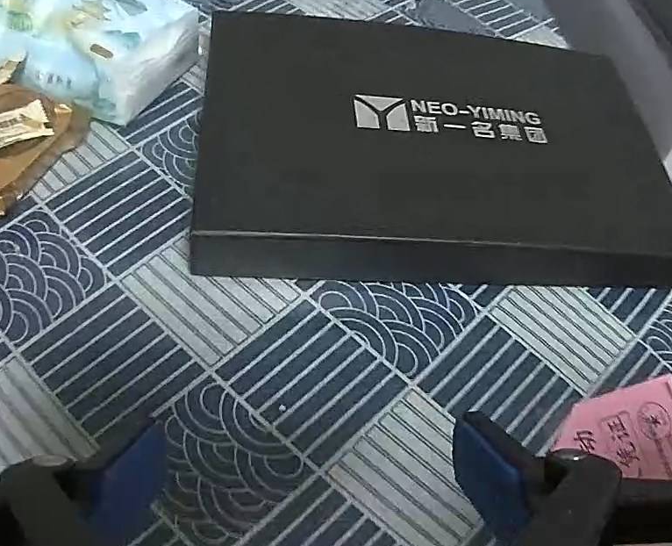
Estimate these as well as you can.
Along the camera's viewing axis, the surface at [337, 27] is 43.9 cm out.
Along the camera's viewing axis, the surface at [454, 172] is 37.9 cm out.
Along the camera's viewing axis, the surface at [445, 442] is 32.6 cm out.
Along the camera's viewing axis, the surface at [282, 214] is 34.2 cm out.
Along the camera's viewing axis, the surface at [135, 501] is 11.8 cm out.
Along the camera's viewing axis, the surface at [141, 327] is 33.3 cm out.
